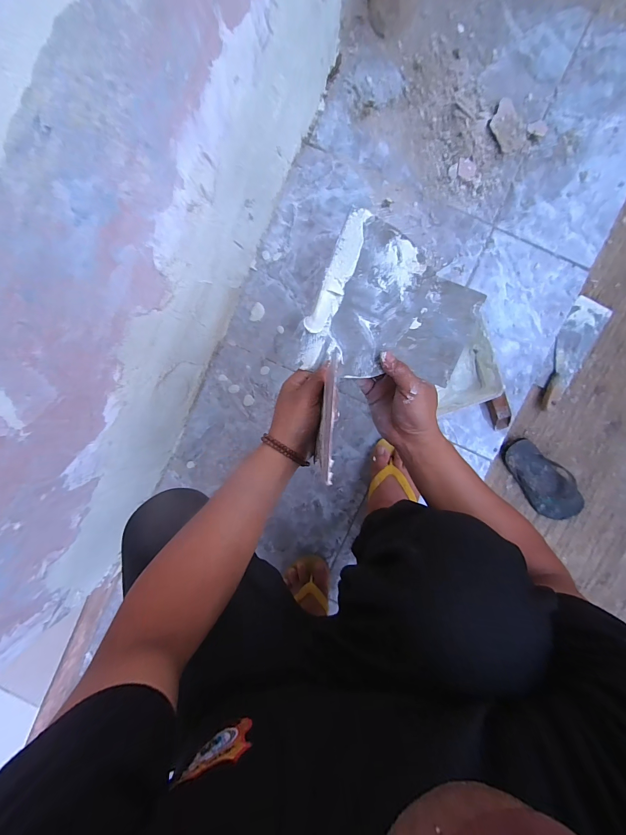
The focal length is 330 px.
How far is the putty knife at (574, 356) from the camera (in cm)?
67.1
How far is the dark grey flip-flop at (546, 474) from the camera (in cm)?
69.4
